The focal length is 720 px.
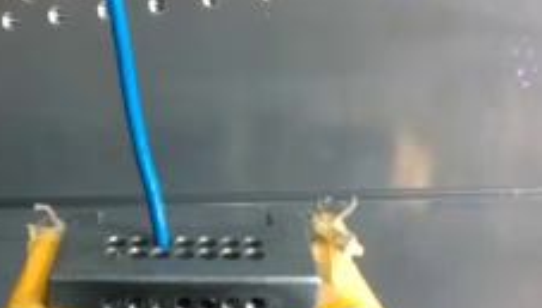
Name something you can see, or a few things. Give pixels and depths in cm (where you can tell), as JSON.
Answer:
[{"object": "dark grey connector", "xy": [180, 278], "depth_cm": 10.7}, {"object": "blue cable", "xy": [127, 70]}]

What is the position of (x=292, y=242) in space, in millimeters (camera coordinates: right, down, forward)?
(4, 15, 120)

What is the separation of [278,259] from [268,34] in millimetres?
153

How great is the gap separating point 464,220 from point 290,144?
63mm

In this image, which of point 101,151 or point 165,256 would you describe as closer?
point 165,256

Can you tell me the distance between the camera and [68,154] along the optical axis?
0.897 feet

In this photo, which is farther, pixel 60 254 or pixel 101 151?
pixel 101 151

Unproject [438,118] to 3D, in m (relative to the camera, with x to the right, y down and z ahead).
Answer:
(0.054, -0.011, 0.246)

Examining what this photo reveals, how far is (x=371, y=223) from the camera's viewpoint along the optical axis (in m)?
0.253

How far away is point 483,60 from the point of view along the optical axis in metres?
0.242

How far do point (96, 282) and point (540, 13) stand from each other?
0.182 m

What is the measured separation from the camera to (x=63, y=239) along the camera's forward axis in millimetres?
116

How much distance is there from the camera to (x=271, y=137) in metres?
0.259

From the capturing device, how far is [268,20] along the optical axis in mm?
255

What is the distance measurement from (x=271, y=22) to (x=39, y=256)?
0.159 m

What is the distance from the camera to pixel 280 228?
12.4 centimetres

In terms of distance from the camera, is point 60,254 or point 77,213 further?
point 77,213

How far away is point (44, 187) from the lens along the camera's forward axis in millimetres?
277
